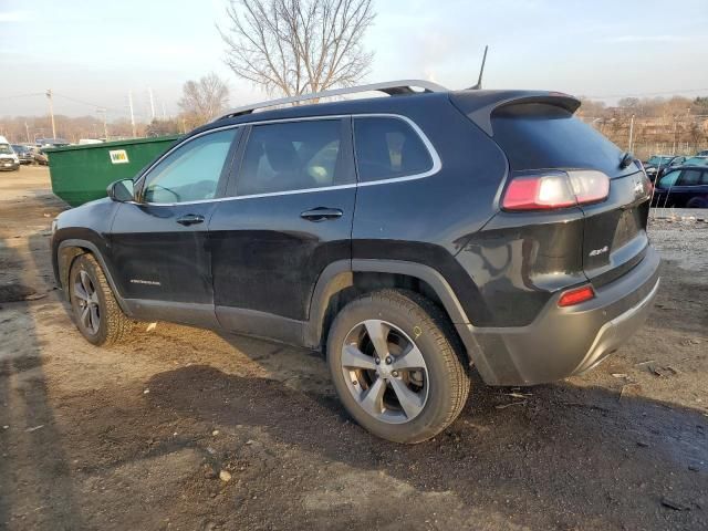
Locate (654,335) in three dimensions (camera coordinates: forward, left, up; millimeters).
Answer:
(4188, -2285, -534)

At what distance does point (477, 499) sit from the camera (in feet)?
8.05

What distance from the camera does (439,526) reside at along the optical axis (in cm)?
230

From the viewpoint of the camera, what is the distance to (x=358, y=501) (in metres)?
2.47

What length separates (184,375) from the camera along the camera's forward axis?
394 centimetres

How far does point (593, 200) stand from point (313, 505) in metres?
1.87

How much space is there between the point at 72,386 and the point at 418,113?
295 centimetres

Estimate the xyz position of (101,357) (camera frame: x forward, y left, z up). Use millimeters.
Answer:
(4332, 1990, -727)

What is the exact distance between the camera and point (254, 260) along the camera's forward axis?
130 inches

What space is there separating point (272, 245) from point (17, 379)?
7.39ft

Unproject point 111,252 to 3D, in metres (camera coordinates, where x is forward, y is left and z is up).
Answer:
(4.22, 1.86, 0.10)

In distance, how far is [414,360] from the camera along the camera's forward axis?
2760 millimetres

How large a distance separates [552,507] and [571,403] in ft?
3.33

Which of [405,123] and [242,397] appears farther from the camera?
[242,397]

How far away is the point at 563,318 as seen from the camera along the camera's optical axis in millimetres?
2396

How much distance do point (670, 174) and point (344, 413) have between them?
12845mm

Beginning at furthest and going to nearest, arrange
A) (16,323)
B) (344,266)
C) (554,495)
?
(16,323), (344,266), (554,495)

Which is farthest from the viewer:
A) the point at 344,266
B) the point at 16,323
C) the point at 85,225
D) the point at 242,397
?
the point at 16,323

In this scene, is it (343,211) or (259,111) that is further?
(259,111)

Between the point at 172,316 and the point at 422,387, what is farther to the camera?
the point at 172,316

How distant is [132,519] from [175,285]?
176cm

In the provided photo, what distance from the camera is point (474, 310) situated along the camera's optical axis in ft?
8.33

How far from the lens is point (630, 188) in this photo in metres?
2.82
